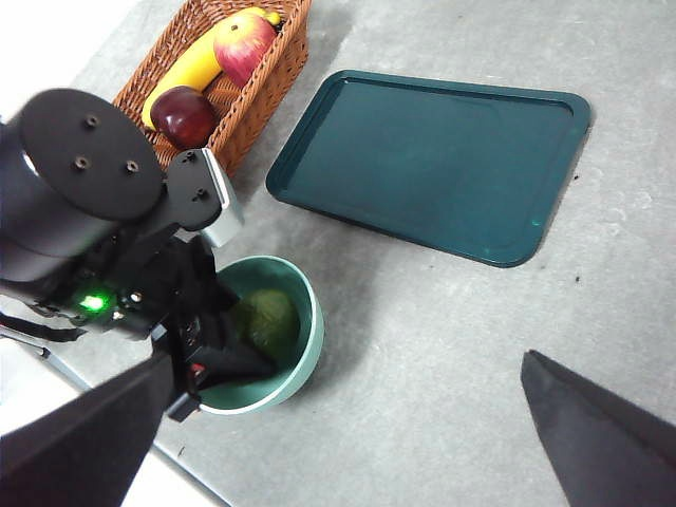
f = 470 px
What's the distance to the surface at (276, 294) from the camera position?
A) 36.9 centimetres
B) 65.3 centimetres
A

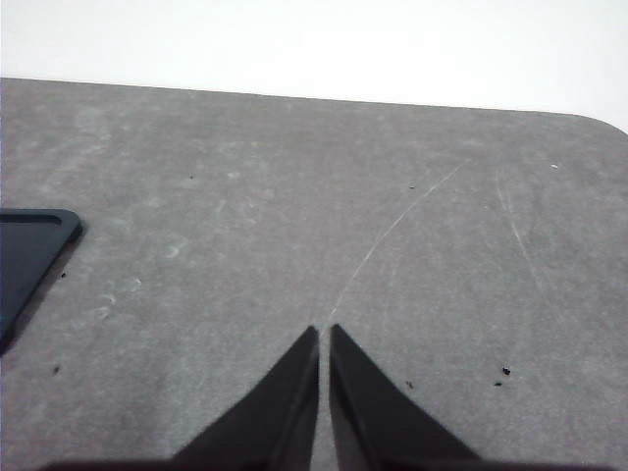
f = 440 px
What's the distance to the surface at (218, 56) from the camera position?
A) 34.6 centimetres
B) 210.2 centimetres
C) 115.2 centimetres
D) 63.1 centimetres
D

